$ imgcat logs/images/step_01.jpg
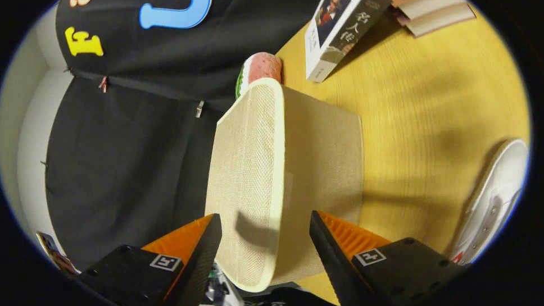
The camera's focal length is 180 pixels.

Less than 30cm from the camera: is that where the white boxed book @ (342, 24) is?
Yes

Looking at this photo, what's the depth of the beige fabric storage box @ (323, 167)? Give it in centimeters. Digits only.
19.7

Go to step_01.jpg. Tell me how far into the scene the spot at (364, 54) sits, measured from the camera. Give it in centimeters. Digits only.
25.9

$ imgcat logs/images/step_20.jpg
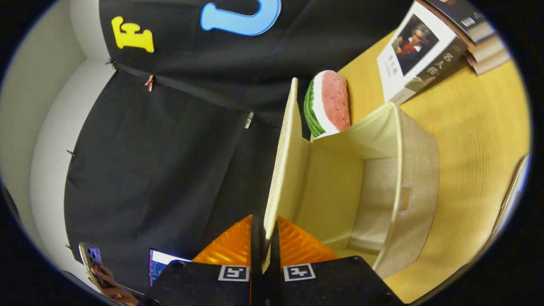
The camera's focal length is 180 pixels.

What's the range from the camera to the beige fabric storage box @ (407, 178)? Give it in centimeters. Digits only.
15.7

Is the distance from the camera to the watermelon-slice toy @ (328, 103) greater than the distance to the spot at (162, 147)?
No

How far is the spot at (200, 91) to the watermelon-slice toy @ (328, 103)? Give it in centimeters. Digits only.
80.3

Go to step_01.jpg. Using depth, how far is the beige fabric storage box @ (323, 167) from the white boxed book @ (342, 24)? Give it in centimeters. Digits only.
22.8

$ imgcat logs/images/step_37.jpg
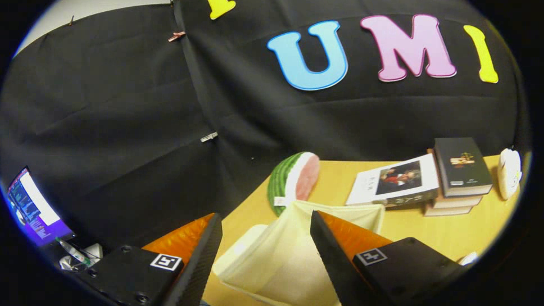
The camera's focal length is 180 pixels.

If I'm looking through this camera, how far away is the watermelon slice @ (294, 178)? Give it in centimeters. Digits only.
55.8

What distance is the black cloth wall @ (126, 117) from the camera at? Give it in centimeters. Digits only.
64.7

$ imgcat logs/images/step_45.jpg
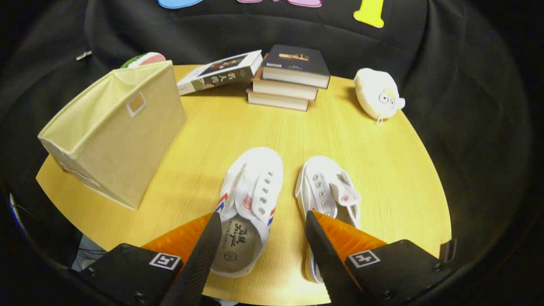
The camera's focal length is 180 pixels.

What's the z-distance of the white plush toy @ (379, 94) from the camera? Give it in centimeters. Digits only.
44.3

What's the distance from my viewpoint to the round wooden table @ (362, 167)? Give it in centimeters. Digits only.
36.3

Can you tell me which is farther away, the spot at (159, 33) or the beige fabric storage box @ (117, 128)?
spot at (159, 33)

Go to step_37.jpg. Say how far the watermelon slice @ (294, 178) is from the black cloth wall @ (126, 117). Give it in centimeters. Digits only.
79.8

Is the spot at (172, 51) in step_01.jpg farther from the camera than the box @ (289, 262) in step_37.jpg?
Yes

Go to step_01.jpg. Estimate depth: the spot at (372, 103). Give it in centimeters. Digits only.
25.2

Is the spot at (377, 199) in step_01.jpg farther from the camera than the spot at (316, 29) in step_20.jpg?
No

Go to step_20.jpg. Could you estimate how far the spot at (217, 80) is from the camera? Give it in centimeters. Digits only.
89.9

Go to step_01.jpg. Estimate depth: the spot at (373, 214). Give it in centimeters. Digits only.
22.5

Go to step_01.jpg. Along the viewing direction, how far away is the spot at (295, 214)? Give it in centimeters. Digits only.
16.5

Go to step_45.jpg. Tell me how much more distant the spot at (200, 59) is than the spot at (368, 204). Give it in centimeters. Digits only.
42.0

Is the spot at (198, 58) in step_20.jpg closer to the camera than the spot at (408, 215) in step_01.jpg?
No

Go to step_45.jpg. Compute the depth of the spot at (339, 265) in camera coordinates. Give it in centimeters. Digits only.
7.5

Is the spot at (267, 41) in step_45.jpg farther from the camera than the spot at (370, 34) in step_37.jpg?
Yes

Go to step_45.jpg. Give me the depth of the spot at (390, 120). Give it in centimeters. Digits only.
50.3

